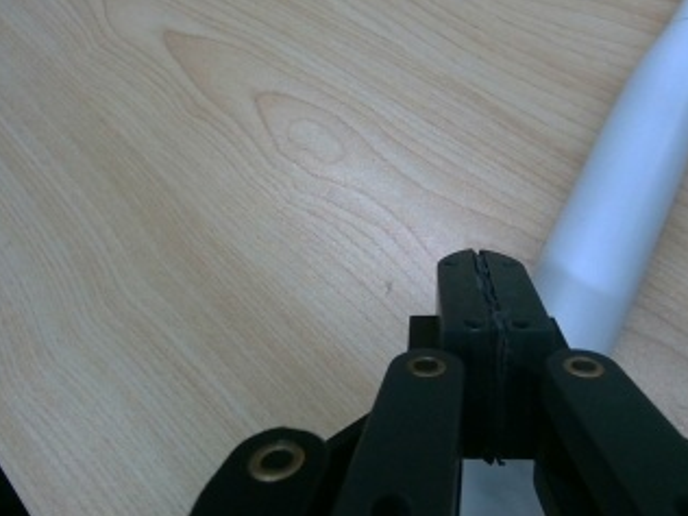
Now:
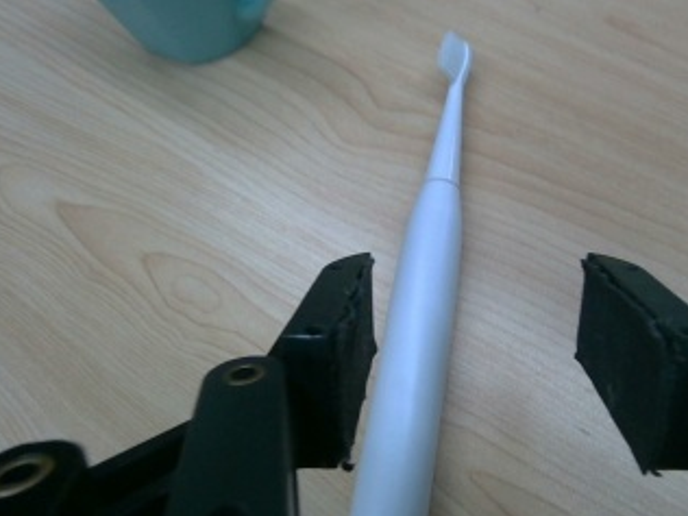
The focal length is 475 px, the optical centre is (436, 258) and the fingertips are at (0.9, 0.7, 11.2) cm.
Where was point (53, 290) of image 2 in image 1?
[150, 123]
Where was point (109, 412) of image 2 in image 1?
[200, 264]
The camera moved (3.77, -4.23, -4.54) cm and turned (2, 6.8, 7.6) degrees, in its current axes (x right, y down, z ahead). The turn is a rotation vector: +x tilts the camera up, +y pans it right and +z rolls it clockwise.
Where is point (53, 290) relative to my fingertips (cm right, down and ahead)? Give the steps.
In image 1: (150, 123)
Lens distortion: small
Corrected for the turn = (150, 123) rotated by (-2, -6.8, -7.6) degrees = (54, 176)
Parallax in y = 176 − 290 = -114 px
Pixels from centre = 176 − 258 = -82 px
Depth = (focal length × move down − pixels from centre × move ahead) ÷ parallax = (475 × (-4.23) − (-82) × (-4.54)) ÷ (-114) = (-2009.25 − 372.28) ÷ (-114) = -2381.53 ÷ (-114) = 20.9 cm
Right of the camera ≈ -17.1 cm
Down from the camera ≈ 1.4 cm
Offset = (right, down, depth) − fingertips = (-17.1, 1.4, 20.9) − (0.9, 0.7, 11.2) = (-18.0, 0.7, 9.7) cm
Between the fingers? no
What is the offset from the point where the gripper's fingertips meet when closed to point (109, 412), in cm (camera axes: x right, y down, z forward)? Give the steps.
In image 1: (200, 264)
Lens distortion: small
Corrected for the turn = (200, 264) rotated by (-2, -6.8, -7.6) degrees = (129, 319)
Parallax in y = 319 − 412 = -93 px
Pixels from centre = 319 − 258 = 61 px
Depth = (focal length × move down − pixels from centre × move ahead) ÷ parallax = (475 × (-4.23) − 61 × (-4.54)) ÷ (-93) = (-2009.25 − (-276.94)) ÷ (-93) = -1732.31 ÷ (-93) = 18.6 cm
Right of the camera = (x − centre x) × depth ÷ focal length = (109 − 436) × 18.6 ÷ 475 = -12.8 cm
Down from the camera = (y − centre y) × depth ÷ focal length = (412 − 258) × 18.6 ÷ 475 = 6.0 cm
Offset = (right, down, depth) − fingertips = (-12.8, 6.0, 18.6) − (0.9, 0.7, 11.2) = (-13.7, 5.3, 7.4) cm
Between the fingers? no
